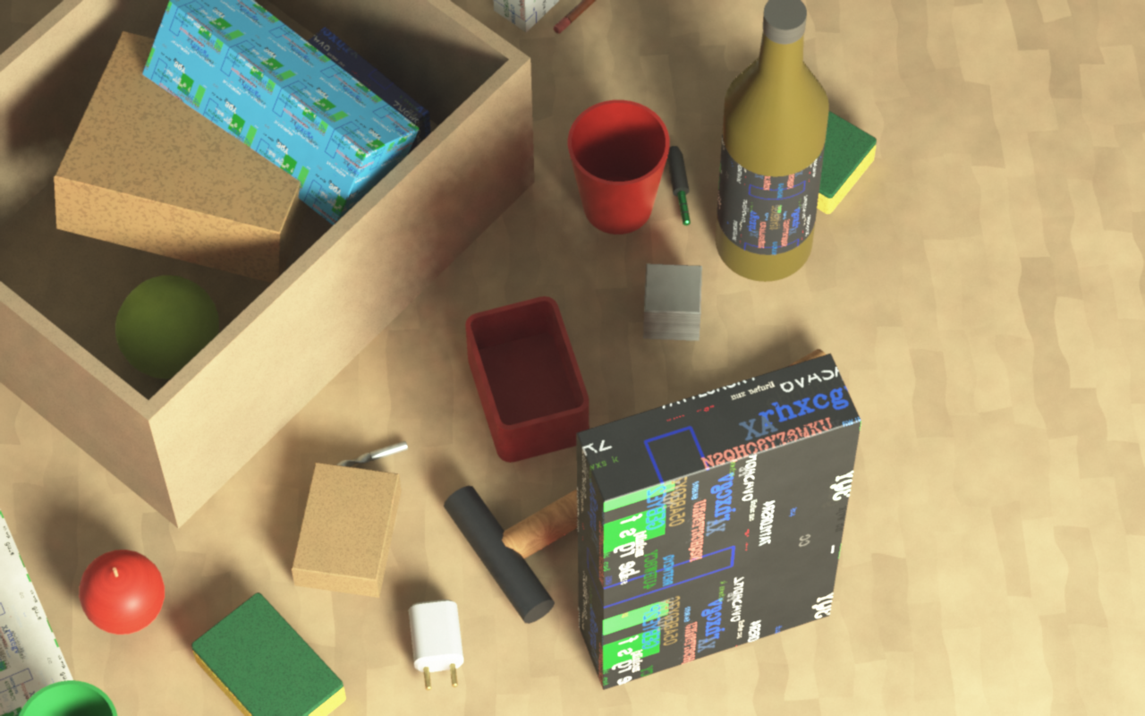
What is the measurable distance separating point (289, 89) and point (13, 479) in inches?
14.25

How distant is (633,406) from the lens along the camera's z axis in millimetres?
2263

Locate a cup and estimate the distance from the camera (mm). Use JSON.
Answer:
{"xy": [618, 163], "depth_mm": 2346}

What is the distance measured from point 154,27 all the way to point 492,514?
1.587 feet

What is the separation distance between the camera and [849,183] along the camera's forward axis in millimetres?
2342

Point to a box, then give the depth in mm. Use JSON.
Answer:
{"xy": [713, 519], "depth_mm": 1964}

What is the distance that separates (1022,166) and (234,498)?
0.67 meters

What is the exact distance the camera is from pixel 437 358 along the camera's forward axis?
2.28 metres

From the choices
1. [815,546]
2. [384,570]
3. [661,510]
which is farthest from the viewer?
[384,570]

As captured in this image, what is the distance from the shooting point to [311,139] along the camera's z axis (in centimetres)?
216.3

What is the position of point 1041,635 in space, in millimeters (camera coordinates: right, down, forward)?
(340, 201, 2169)

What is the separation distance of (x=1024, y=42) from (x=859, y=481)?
42.6cm

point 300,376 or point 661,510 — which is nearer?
point 661,510

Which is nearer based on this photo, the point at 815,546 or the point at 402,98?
the point at 815,546

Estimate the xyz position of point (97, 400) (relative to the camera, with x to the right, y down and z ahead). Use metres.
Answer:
(-0.337, 0.030, 2.123)

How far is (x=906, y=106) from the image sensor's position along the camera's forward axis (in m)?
2.39

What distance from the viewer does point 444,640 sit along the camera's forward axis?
2144mm

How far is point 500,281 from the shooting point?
2.32 meters

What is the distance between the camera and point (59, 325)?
2.30 metres
